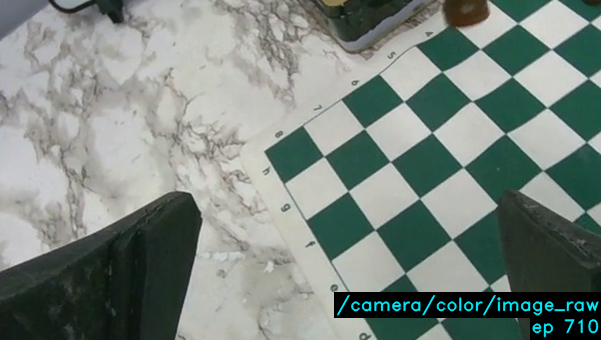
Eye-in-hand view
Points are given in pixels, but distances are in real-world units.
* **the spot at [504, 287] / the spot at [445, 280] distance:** 35 mm.
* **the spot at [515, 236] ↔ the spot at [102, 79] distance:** 498 mm.
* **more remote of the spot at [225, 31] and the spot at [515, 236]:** The spot at [225, 31].
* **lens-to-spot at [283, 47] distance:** 468 mm.
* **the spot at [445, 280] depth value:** 317 mm.
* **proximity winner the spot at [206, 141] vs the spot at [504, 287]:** The spot at [504, 287].
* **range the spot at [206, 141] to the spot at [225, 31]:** 126 mm.
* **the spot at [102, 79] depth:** 543 mm.
